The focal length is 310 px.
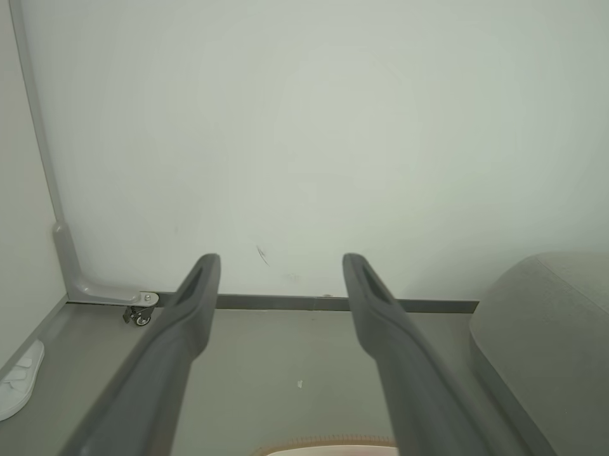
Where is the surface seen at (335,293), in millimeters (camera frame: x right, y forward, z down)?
(82, 828, 173)

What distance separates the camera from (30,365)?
534mm

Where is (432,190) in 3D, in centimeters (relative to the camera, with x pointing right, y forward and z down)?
(29.0, 71.6, -8.6)

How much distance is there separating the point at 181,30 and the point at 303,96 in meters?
0.240

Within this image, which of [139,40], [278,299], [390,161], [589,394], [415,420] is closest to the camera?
[415,420]

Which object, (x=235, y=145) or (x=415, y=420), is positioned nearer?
(x=415, y=420)

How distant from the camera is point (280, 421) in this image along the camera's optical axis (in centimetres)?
56.6

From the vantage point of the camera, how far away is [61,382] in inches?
21.74

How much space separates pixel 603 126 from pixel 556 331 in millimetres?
501

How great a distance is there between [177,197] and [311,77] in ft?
1.183

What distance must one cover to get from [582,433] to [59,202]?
3.194ft

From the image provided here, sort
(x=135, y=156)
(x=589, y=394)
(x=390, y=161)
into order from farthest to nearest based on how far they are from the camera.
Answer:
(x=390, y=161)
(x=135, y=156)
(x=589, y=394)

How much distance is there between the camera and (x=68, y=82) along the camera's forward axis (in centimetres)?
51.3

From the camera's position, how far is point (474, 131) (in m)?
0.657

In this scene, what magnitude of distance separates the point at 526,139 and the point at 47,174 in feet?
3.240

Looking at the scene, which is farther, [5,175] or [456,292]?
[456,292]

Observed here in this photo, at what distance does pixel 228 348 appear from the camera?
0.688 metres

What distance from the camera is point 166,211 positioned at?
0.652m

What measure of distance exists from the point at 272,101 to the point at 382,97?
8.39 inches

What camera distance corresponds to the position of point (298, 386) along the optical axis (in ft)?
2.075

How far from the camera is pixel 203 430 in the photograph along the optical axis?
20.83 inches

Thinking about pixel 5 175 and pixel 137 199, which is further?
pixel 137 199

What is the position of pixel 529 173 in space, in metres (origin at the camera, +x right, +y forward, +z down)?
(0.517, 0.724, -0.126)
